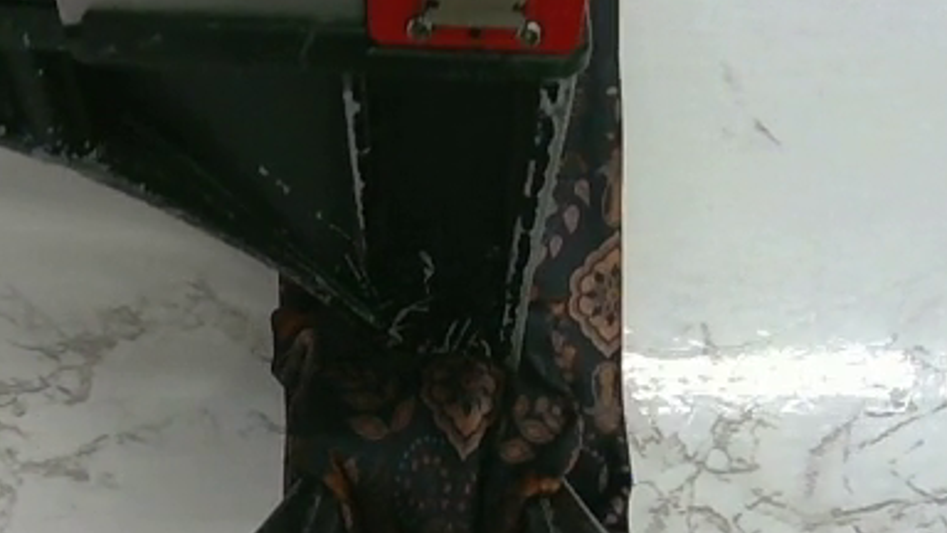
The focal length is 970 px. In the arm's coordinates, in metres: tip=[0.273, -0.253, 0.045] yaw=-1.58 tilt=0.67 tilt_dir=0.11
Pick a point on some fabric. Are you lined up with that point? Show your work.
Fabric: pixel (435, 447)
Where the gripper would land if it went straight down: (435, 480)
Offset right in the image ~ 0.002 m
Offset up in the image ~ 0.008 m
Image right, in the arm's axes = (cos(yaw), sin(yaw)) = (cos(-1.58), sin(-1.58)) = (-0.009, -1.000)
Image up, in the arm's axes = (-sin(yaw), cos(yaw)) = (1.000, -0.009)
Move = offset right * image right + offset up * image up = 0.002 * (-0.009, -1.000) + 0.008 * (1.000, -0.009) = (0.008, -0.002) m
Target = tip + move = (0.273, -0.253) + (0.008, -0.002) = (0.281, -0.255) m
Distance to move = sqrt(0.008**2 + (-0.002)**2) = 0.008 m
Lined up (within 0.02 m)? 0.008 < 0.02, so yes
